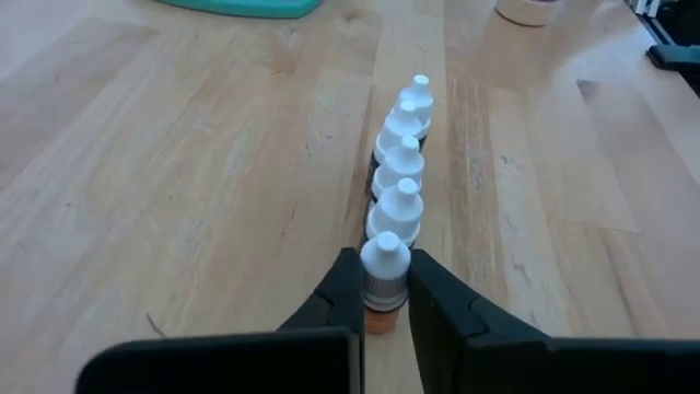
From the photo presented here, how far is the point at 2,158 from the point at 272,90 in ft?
0.41

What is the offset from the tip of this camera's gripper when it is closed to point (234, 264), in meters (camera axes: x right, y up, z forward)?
(-0.055, -0.005, 0.026)

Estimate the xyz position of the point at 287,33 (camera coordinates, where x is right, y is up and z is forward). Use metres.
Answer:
(-0.045, 0.115, 0.243)

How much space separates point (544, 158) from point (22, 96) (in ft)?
0.90

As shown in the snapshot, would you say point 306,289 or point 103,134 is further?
point 103,134

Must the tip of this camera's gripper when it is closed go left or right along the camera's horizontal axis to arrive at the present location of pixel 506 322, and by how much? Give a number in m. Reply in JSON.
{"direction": "right", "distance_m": 0.018}

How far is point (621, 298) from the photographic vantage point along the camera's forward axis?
0.15 m

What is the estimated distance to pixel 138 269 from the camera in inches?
5.11

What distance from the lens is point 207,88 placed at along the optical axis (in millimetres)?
197

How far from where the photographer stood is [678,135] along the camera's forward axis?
224mm

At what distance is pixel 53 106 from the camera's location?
175 mm

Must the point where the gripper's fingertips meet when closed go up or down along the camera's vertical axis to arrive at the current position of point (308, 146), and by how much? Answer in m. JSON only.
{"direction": "up", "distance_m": 0.046}

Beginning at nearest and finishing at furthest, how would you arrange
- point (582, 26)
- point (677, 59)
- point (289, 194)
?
point (289, 194)
point (677, 59)
point (582, 26)

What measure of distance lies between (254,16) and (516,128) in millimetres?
192

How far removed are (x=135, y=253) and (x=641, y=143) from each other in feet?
0.91

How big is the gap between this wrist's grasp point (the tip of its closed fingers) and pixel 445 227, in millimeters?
58

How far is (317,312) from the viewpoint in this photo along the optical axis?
2.64 inches

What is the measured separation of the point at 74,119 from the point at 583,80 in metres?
0.32

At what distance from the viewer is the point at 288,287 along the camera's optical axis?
132 mm

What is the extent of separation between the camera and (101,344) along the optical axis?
0.11 metres

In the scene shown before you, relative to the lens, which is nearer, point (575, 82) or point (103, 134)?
point (103, 134)

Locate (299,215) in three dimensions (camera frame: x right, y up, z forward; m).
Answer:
(-0.023, -0.006, 0.153)

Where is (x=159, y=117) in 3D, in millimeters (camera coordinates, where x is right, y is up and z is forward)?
(-98, 42, 179)

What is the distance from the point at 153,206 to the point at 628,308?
0.658ft

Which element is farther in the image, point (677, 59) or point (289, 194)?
point (677, 59)

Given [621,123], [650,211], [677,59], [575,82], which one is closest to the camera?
[650,211]

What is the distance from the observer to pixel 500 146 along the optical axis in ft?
0.64
